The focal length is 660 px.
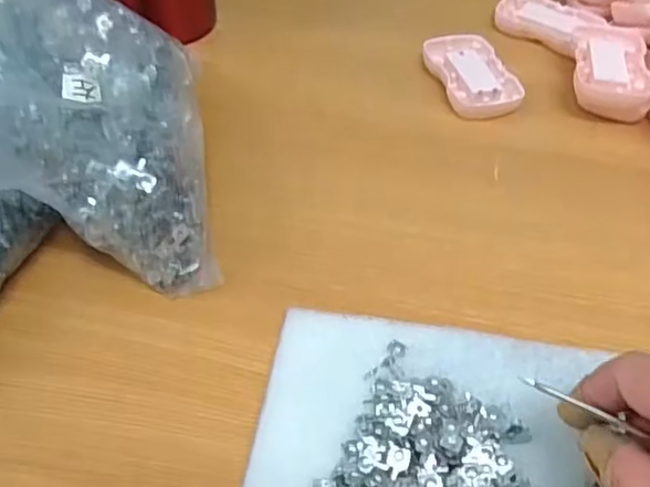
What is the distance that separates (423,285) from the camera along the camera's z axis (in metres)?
0.391

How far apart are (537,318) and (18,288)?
29.6 cm

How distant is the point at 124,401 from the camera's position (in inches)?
13.00

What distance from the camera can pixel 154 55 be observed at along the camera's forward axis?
0.416m

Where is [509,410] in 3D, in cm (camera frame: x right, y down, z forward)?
(9.1, 8.3, 32.7)

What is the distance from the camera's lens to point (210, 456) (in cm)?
31.6

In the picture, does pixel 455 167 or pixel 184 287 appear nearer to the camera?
pixel 184 287

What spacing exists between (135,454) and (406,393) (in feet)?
0.442

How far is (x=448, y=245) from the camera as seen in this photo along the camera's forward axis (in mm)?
413

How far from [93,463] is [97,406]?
0.095 feet

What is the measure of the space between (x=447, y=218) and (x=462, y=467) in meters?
0.174

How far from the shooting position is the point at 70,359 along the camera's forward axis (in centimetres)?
34.5

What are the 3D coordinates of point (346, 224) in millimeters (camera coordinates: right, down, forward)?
(14, -12, 419)

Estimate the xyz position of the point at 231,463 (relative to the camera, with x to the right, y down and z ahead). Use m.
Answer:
(-0.045, 0.106, 0.315)

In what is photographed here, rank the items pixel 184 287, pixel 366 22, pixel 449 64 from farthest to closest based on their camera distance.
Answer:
pixel 366 22
pixel 449 64
pixel 184 287

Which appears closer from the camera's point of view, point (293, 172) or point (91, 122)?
point (91, 122)

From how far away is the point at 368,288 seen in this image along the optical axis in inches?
15.23

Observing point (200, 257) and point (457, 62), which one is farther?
point (457, 62)

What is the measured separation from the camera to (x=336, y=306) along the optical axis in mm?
376

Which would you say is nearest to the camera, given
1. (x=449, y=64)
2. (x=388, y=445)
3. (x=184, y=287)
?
(x=388, y=445)

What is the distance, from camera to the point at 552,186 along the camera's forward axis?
448 mm

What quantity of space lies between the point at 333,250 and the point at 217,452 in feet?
0.463

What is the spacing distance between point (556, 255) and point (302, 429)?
199 millimetres
